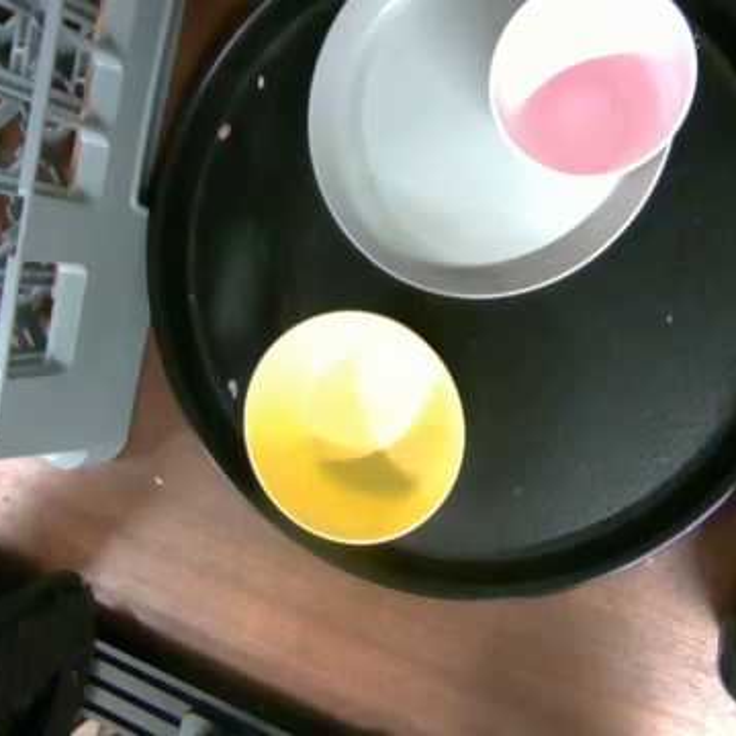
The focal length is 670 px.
Input: the round black tray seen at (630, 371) or the pink cup closer to fingers
Answer in a sentence.
Output: Of the round black tray and the pink cup, the one the claw is nearest to is the pink cup.
